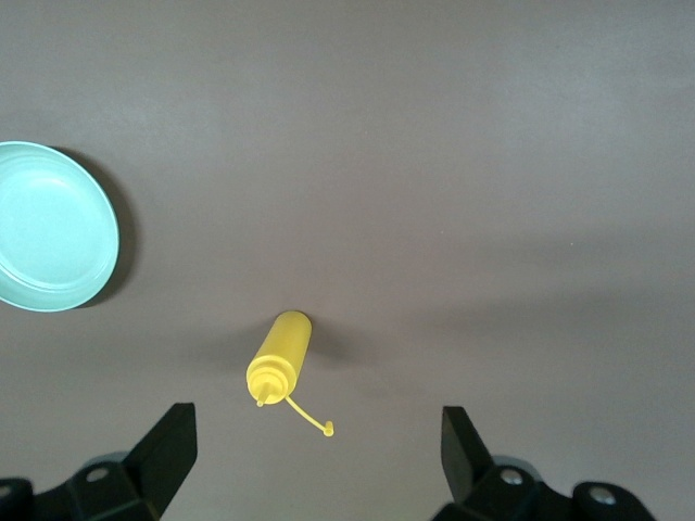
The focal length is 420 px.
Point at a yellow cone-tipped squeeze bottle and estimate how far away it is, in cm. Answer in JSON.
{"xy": [274, 369], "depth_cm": 38.3}
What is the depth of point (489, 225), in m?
0.49
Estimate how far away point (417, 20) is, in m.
0.45
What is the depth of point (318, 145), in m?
0.48
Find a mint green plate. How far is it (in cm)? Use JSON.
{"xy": [59, 227], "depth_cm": 49.8}
